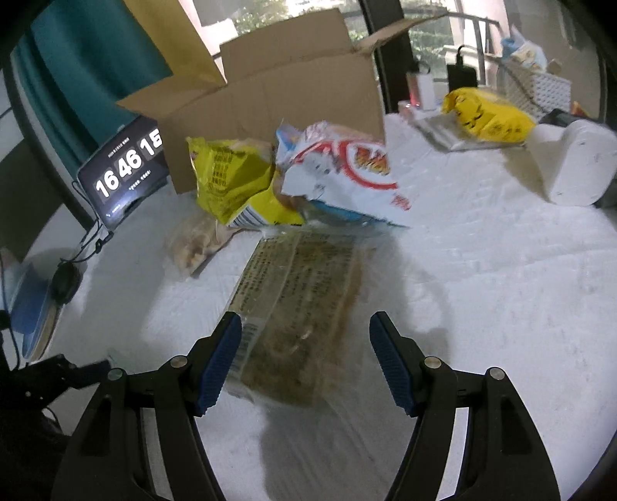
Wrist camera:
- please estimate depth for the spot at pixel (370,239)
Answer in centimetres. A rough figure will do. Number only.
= 18
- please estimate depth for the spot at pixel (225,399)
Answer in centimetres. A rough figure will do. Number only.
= 13
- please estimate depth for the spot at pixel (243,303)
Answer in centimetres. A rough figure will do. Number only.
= 15
